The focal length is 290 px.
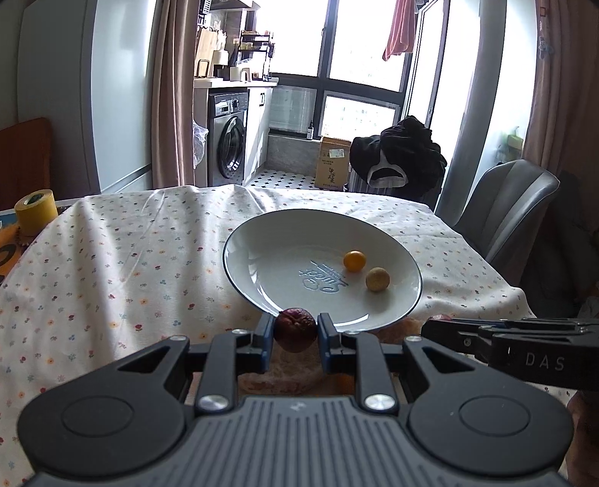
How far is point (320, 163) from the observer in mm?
2467

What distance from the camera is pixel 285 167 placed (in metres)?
2.836

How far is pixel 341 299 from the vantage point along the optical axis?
0.940 feet

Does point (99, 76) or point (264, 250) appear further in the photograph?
point (99, 76)

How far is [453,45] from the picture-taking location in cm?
129.0

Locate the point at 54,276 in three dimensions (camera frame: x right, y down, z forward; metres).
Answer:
(-0.292, 0.037, 0.243)

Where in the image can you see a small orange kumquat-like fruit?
(355,260)

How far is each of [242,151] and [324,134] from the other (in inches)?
41.75

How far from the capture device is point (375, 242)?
0.347 metres

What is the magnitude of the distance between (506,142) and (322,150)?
1.628 m

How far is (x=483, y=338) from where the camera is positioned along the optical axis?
12.0cm

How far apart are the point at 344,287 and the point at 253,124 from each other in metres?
2.194

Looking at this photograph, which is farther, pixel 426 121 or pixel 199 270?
pixel 426 121

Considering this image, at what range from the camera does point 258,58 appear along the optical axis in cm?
230.8

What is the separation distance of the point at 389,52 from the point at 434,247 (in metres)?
2.040

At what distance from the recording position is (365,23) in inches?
79.54

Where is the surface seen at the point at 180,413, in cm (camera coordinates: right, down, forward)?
(-2.6, 3.8, 5.1)

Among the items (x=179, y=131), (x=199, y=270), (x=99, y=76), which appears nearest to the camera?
(x=199, y=270)

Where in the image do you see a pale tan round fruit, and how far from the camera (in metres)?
(377,279), 0.293 metres

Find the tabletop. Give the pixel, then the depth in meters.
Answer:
(121, 264), 0.286 meters
